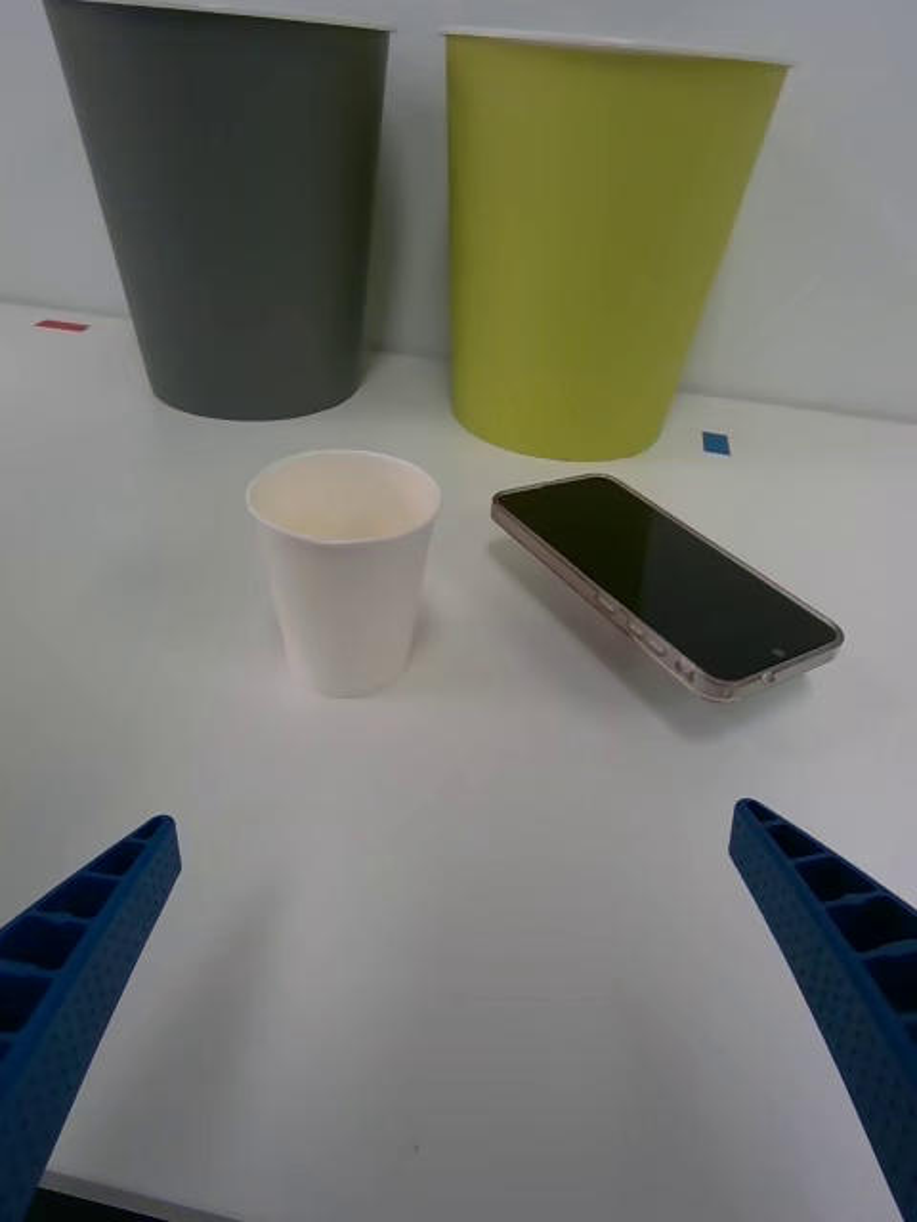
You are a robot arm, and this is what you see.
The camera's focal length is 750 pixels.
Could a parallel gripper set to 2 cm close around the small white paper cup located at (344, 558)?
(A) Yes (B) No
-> (B)
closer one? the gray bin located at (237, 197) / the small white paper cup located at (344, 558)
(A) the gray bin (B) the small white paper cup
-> (B)
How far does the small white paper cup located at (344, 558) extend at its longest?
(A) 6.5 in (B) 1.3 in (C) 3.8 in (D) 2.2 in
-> (C)
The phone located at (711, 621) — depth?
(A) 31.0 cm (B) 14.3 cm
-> (A)
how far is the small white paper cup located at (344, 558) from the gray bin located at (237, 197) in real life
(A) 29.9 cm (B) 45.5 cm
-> (A)
